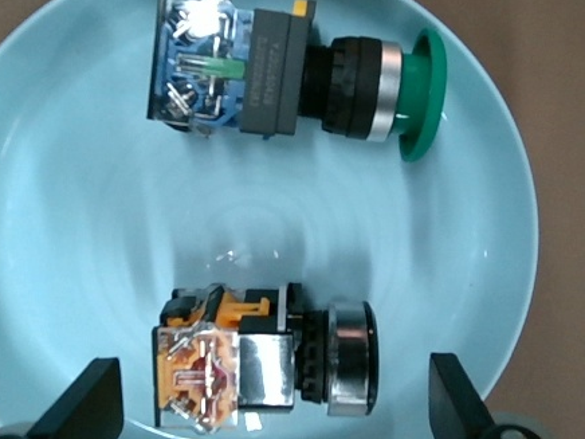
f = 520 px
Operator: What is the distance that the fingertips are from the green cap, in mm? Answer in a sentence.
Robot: Distance from the claw tips to the green cap is estimated at 95 millimetres.
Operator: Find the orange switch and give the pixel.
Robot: <267, 359>
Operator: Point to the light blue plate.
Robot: <14, 110>
